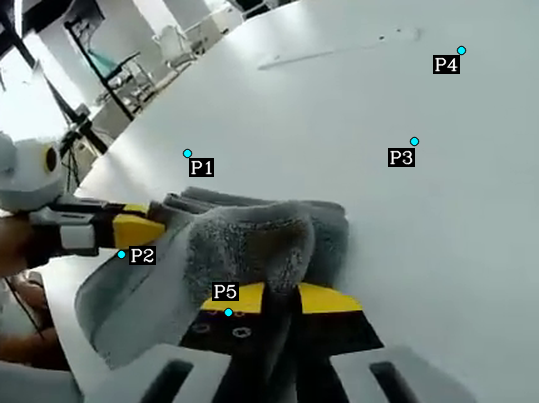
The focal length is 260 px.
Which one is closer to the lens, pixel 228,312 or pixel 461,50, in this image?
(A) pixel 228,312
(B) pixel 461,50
A
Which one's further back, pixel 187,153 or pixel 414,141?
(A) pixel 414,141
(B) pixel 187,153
B
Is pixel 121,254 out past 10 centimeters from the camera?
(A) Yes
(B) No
A
